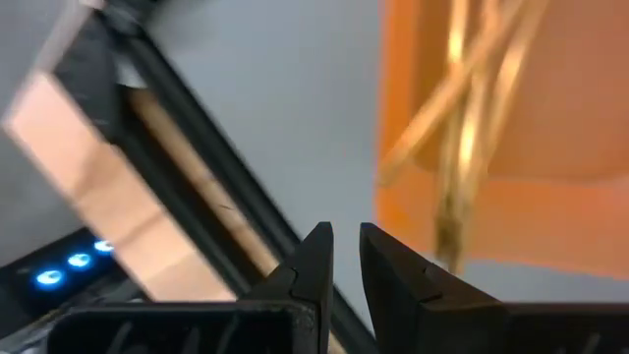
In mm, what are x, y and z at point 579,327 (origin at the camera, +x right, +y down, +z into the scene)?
(29, 17, 35)

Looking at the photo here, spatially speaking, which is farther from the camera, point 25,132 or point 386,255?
point 25,132

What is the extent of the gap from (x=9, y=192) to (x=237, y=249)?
205.7 centimetres

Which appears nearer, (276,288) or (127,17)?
(276,288)

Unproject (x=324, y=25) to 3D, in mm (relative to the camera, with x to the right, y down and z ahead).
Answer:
(4, -81, 165)

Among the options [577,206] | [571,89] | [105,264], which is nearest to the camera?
[571,89]

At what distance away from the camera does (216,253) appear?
23.2 cm

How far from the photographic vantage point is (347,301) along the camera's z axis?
22.9 centimetres

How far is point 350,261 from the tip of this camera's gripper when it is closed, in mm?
113

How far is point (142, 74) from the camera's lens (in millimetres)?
189

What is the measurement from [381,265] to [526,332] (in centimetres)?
4.5

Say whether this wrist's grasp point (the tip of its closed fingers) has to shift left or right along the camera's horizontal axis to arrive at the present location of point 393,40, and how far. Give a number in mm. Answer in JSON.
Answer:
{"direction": "right", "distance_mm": 28}

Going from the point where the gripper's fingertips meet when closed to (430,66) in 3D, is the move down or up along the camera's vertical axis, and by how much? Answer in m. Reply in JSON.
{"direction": "up", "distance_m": 0.071}

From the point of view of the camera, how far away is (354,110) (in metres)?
0.18

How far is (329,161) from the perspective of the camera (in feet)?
0.63

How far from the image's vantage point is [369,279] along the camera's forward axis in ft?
0.30

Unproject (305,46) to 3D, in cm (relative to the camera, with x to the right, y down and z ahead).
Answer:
(-0.7, -7.2, 17.2)

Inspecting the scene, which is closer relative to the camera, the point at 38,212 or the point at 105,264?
the point at 105,264

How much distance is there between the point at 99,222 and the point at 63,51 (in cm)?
15.4

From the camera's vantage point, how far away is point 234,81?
0.19 meters

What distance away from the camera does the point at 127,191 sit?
259 millimetres

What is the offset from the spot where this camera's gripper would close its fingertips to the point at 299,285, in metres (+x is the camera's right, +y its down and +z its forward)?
(-0.014, 0.002, -0.046)

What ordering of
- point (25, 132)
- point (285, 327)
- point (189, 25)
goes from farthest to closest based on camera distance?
point (25, 132) → point (189, 25) → point (285, 327)

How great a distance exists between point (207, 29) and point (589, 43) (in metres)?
0.18

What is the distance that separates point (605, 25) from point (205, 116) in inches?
7.89

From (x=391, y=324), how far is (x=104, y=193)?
27.7cm

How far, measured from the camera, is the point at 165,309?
0.03m
